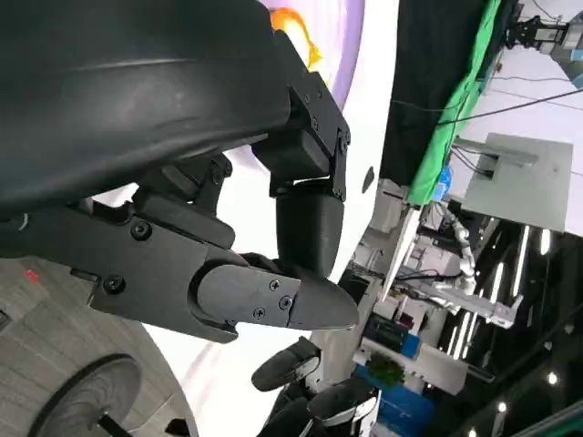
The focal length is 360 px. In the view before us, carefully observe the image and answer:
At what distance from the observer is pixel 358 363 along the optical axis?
4.952 m
